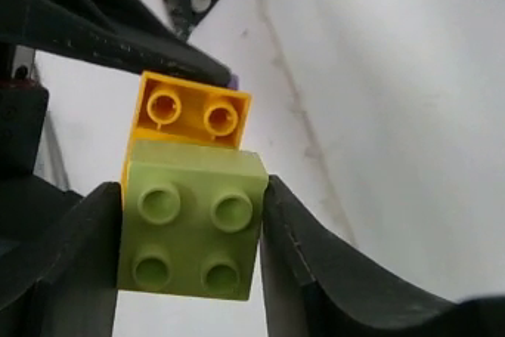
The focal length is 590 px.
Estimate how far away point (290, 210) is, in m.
0.116
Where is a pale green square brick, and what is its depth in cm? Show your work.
Location: (191, 195)
Edges: (184, 294), (201, 147)
Size in pixels = √((201 − 184)² + (294 − 147)²) = 148 px
True size ≈ 3.4 cm
Depth = focal length × true size ÷ size in pixels = 590 × 3.4 ÷ 148 = 13.6 cm
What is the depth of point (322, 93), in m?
0.409
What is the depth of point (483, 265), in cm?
31.0
